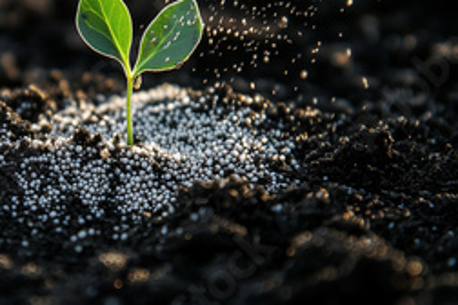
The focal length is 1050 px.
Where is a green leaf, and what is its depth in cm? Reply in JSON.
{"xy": [106, 24], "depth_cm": 23.0}
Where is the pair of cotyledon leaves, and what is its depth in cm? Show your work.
Pixel: (155, 39)
Endpoints: (77, 19), (197, 42)
Size in the image = √((197 − 77)² + (42 − 19)²) = 122 px
Physical size ≈ 2.7 cm
Depth = focal length × physical size / size in the image = 1050 × 2.7 / 122 = 23.2 cm
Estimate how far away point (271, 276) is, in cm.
19.2
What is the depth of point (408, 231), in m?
0.206
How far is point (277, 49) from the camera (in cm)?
27.8
